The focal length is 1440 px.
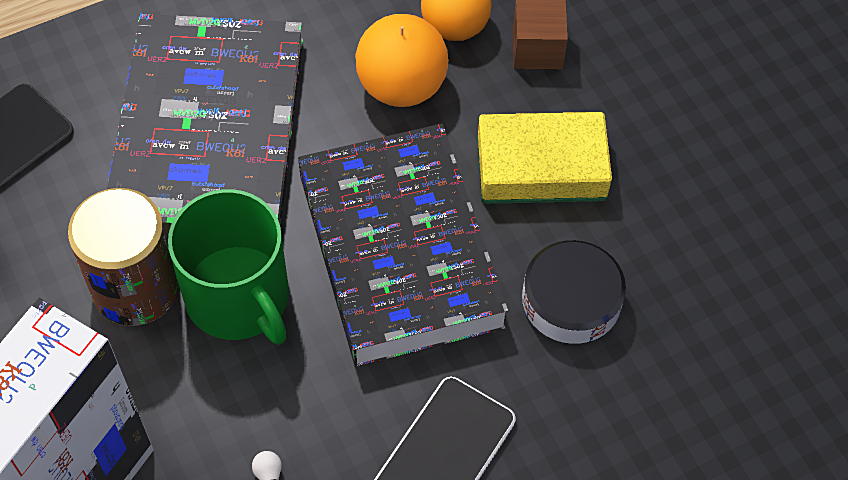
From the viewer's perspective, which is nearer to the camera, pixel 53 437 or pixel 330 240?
pixel 53 437

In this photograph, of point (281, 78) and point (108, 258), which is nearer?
point (108, 258)

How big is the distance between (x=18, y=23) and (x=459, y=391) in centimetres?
139.9

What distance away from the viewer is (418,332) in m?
1.177

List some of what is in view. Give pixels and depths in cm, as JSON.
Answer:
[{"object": "book", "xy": [207, 110], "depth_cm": 129.1}, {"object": "block", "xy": [539, 34], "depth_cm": 131.3}]

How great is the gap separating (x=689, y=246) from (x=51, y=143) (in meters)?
0.576

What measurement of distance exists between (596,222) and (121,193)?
1.355ft

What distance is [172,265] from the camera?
3.909ft

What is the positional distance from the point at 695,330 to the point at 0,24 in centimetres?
147.9

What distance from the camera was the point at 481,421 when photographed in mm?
1168

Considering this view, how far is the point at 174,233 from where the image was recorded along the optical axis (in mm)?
1155

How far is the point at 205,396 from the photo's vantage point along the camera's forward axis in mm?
1184

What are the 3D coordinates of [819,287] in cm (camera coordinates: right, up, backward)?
(34.2, -4.1, -124.3)

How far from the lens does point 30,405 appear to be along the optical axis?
951mm

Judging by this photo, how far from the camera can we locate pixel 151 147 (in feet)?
4.169

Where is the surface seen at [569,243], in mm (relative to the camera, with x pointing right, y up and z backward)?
(123, -3, -1220)

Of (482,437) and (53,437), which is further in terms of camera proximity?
(482,437)

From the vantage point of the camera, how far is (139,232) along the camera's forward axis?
3.715 feet
